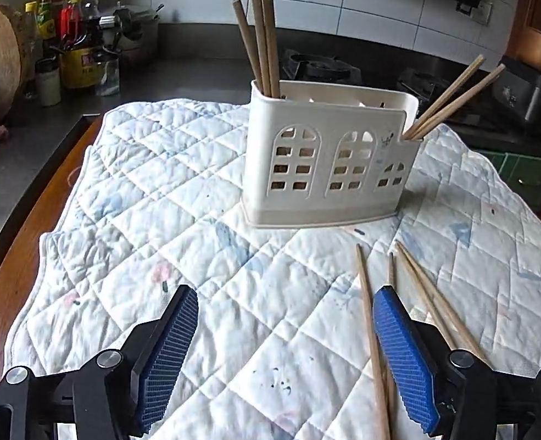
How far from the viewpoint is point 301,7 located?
99.1 centimetres

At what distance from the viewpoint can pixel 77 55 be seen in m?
0.627

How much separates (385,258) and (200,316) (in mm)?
199

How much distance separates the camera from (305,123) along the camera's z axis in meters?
0.293

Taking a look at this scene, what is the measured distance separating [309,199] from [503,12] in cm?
146.9

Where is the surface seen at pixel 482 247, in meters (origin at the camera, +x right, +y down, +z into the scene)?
(0.274, 0.038, 0.377)

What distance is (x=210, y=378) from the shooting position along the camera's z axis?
0.742 ft

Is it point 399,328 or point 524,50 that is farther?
point 524,50

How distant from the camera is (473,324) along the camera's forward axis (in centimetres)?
28.0

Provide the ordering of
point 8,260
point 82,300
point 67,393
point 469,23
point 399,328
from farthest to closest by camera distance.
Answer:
1. point 469,23
2. point 8,260
3. point 82,300
4. point 399,328
5. point 67,393

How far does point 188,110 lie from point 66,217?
32.9 centimetres

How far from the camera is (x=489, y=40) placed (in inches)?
43.33

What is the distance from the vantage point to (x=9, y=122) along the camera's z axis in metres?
0.552

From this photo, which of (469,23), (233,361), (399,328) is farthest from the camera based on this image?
(469,23)

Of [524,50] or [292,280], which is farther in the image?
[524,50]

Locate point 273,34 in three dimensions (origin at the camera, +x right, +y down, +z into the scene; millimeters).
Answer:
(1, -135, 222)

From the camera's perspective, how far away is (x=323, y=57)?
0.972 meters

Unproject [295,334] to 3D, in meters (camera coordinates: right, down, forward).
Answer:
(0.020, 0.093, 0.264)

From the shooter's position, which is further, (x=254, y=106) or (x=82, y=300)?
(x=254, y=106)

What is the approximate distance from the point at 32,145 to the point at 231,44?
2.487 ft

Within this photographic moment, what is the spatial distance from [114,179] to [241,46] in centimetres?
82.7

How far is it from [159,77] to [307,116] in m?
0.696

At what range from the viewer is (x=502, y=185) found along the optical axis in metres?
0.515
